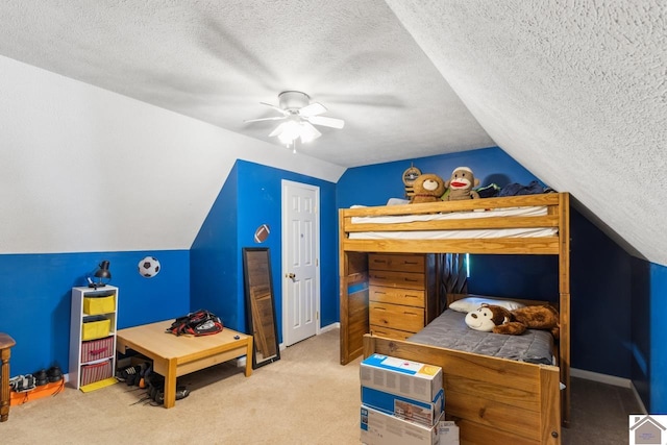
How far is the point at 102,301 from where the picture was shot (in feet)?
9.82

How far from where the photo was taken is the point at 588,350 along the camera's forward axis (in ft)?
10.4

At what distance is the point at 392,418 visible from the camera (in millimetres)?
1855

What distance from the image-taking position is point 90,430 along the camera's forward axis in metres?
2.28

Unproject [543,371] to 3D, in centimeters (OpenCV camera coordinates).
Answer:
(109, 78, 169)

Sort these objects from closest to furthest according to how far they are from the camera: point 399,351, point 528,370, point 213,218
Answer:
point 528,370 < point 399,351 < point 213,218

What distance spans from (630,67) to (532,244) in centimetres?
210

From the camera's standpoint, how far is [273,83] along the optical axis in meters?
2.16

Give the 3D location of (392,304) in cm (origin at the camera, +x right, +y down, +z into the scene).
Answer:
(65, 91, 359)

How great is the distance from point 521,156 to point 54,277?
432 cm

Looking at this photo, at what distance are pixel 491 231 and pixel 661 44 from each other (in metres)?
2.23

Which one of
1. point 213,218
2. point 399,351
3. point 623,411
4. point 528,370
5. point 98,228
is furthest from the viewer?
point 213,218

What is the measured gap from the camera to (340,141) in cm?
349

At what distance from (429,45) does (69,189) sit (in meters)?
2.93

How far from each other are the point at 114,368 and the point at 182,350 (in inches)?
35.4

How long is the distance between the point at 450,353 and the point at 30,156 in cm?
316

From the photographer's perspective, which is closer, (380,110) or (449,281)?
(380,110)

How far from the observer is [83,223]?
3.01 metres

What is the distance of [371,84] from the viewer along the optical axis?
2.19m

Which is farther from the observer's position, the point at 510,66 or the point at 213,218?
the point at 213,218

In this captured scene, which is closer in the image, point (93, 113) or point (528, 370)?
point (528, 370)

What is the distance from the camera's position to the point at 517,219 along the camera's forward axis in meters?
2.41

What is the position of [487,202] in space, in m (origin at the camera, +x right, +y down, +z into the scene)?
(1.20, -0.15, 2.54)
